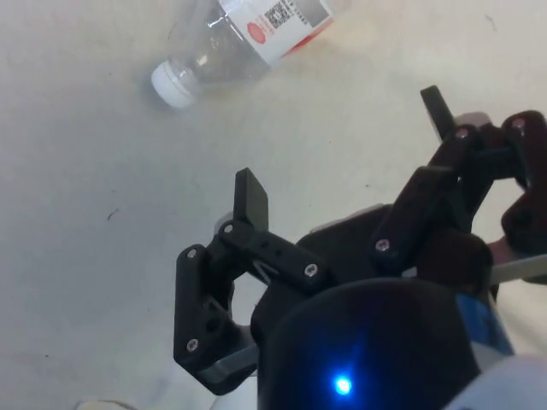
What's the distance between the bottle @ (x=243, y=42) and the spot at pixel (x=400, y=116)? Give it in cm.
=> 16.6 centimetres
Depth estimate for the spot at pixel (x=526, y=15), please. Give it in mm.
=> 381 millimetres
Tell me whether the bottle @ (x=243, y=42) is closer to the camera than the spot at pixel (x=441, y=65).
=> Yes
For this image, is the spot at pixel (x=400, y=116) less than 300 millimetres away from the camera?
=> No
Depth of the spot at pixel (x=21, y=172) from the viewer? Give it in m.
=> 0.422 metres
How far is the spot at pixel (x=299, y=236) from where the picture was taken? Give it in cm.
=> 49.2 centimetres
